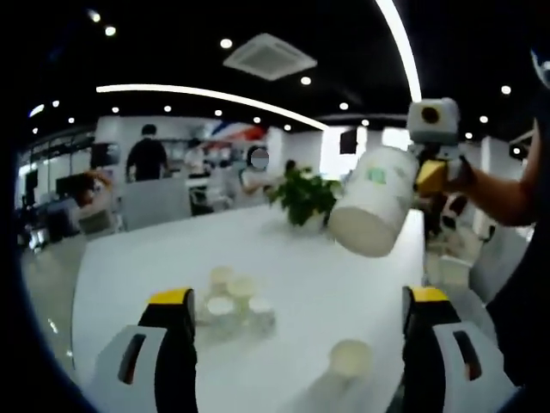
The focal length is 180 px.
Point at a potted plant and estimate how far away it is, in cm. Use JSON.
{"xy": [306, 197], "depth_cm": 78.0}
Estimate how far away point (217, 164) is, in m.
4.575
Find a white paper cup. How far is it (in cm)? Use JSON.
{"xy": [262, 313], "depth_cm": 29.7}
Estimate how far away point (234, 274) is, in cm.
40.3
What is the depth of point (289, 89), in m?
3.397
